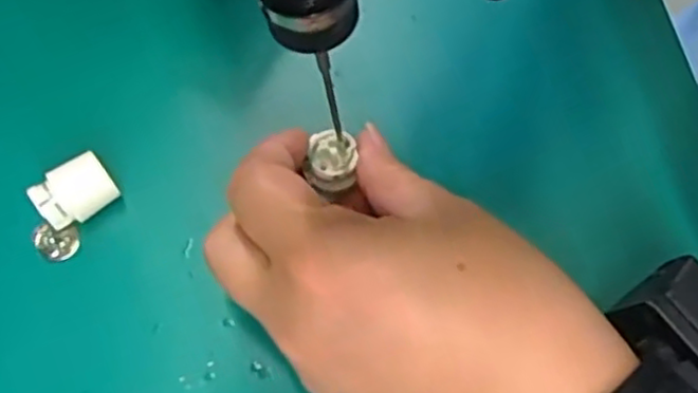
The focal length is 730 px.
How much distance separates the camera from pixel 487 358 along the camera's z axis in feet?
0.60

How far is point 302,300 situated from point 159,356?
8.6 centimetres

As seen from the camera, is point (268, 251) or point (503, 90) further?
point (503, 90)

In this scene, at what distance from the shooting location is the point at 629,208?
27.7cm

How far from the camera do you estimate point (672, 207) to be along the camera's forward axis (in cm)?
26.8

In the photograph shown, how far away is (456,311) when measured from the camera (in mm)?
186

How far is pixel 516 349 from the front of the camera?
7.21 inches

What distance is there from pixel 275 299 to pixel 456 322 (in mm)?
53

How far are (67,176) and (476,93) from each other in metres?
0.17

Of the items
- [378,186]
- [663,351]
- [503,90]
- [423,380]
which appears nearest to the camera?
[423,380]

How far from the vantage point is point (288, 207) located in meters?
0.20

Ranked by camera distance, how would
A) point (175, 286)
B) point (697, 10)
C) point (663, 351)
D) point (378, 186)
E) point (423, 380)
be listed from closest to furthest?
point (423, 380)
point (663, 351)
point (378, 186)
point (175, 286)
point (697, 10)

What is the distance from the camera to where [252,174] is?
0.717 ft

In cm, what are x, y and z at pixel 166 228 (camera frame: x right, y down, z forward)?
(-6.9, 1.2, 27.6)

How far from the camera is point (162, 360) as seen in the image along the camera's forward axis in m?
0.26

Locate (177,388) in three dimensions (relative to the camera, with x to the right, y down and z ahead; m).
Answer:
(-0.060, 0.067, 0.253)

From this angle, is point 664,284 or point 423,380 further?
point 664,284

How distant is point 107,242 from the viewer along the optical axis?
0.28m

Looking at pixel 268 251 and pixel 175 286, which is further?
pixel 175 286

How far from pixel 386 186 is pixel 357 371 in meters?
0.07

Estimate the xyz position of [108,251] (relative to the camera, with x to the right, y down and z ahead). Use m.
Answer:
(-0.090, 0.021, 0.273)

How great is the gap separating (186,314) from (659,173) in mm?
184

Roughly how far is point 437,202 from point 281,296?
0.06m
